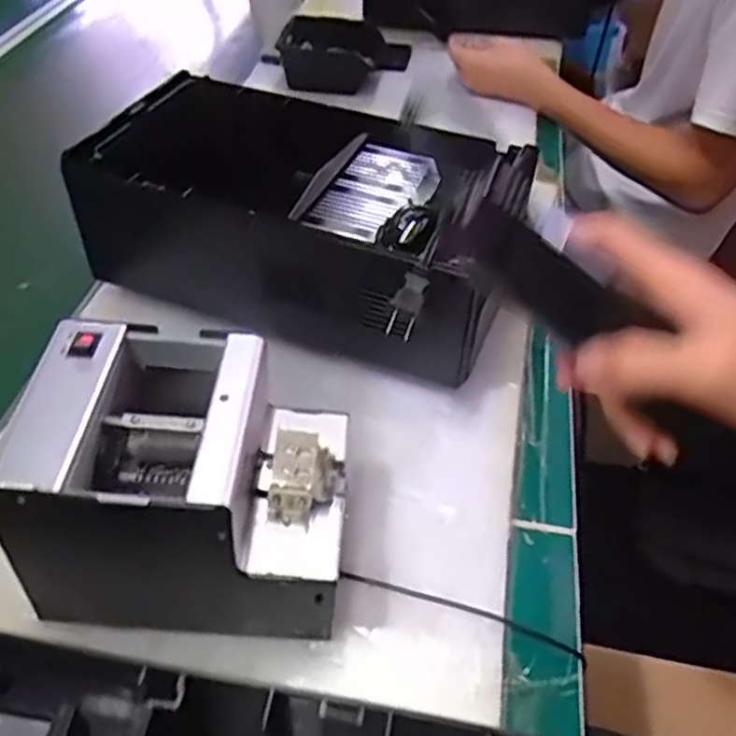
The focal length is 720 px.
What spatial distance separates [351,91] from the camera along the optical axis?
3.327 feet

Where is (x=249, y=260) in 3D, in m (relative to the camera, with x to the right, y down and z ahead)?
(-0.094, -0.085, 0.571)

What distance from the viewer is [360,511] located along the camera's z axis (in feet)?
1.69

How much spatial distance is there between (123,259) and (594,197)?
785mm

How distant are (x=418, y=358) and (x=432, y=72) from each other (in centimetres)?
61.2

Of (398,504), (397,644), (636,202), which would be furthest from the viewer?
(636,202)

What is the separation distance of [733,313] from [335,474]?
0.815 ft

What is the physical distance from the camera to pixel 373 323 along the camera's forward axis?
0.56 metres

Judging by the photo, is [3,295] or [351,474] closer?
[351,474]

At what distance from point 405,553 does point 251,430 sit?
13.9cm

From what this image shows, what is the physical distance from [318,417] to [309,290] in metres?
0.13

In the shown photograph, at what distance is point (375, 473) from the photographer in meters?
0.54

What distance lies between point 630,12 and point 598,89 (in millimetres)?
268

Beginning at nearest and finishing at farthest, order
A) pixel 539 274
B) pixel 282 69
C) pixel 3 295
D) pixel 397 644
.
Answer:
pixel 539 274
pixel 397 644
pixel 3 295
pixel 282 69

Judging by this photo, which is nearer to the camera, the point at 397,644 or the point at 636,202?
the point at 397,644

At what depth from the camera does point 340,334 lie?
1.934ft

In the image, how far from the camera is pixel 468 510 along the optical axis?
523 mm

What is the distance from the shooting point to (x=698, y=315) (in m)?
0.28

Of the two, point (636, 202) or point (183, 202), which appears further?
point (636, 202)

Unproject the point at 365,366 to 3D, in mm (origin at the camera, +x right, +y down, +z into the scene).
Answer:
(-2, -1, 602)

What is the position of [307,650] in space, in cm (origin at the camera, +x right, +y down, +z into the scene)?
(-3.7, 17.4, 44.3)

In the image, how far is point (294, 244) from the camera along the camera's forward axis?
54.5 centimetres

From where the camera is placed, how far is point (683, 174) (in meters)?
0.90
